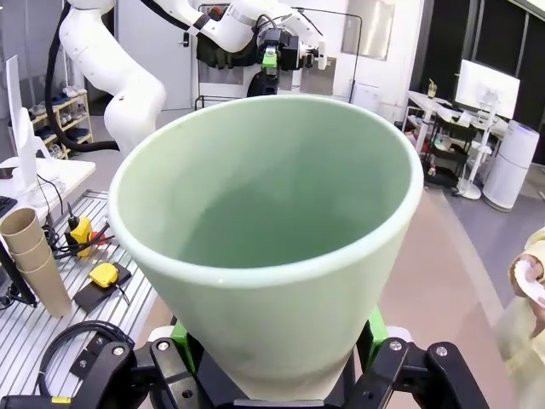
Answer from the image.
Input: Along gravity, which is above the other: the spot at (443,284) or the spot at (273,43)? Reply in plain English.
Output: The spot at (273,43) is higher.
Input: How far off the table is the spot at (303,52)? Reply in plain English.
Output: Its height is 33 cm.
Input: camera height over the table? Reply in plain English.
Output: It's 39 cm up.
